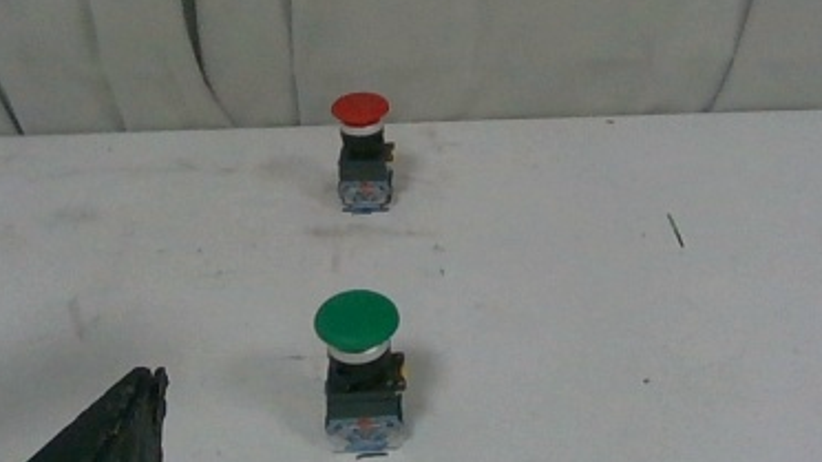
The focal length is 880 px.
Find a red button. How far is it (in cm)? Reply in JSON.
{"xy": [359, 109], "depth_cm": 58.0}
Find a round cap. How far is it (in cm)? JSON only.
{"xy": [359, 319], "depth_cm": 39.5}
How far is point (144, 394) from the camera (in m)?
0.09
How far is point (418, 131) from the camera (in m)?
0.70
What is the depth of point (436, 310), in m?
0.52
